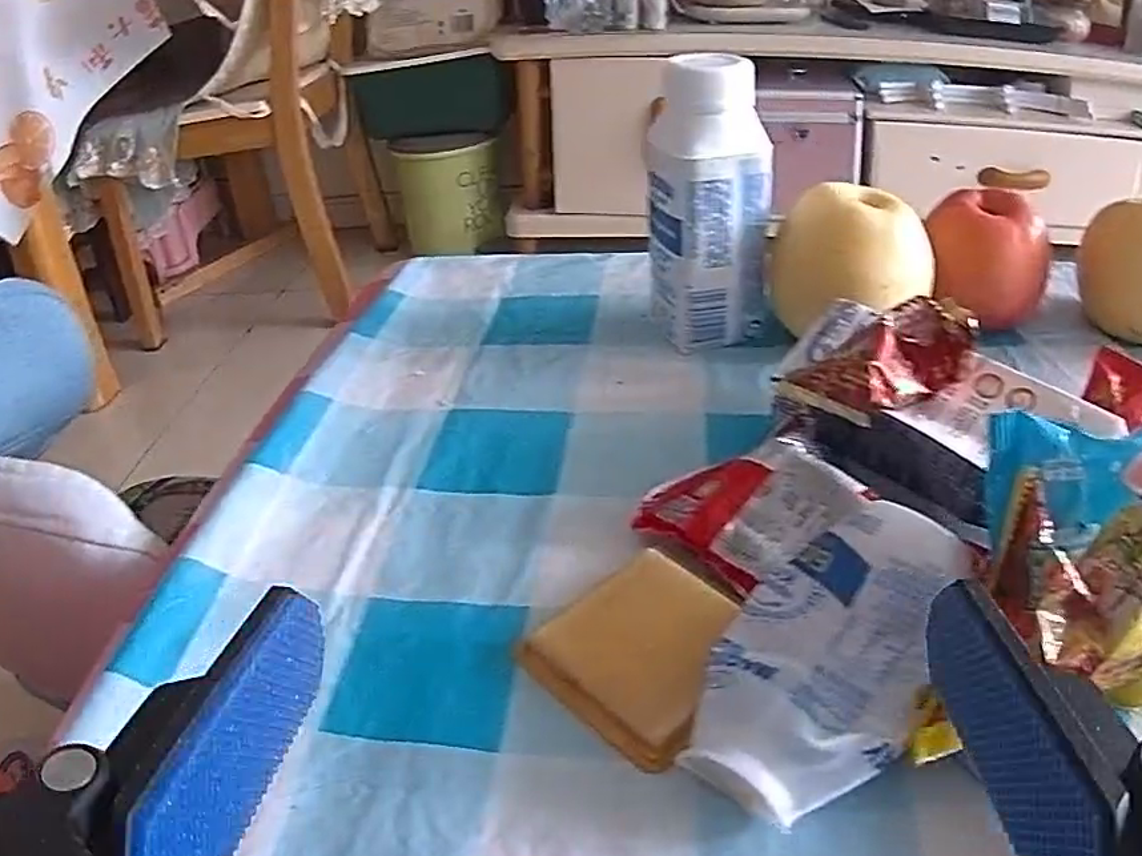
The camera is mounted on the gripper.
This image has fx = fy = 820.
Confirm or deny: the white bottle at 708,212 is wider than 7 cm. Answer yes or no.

No

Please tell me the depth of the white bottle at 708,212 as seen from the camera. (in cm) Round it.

Roughly 35 cm

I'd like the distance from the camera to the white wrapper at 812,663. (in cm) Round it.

Roughly 20 cm

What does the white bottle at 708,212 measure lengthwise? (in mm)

Roughly 137 mm

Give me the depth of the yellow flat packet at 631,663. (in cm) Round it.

Roughly 22 cm

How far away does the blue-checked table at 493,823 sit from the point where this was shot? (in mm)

Roughly 188 mm

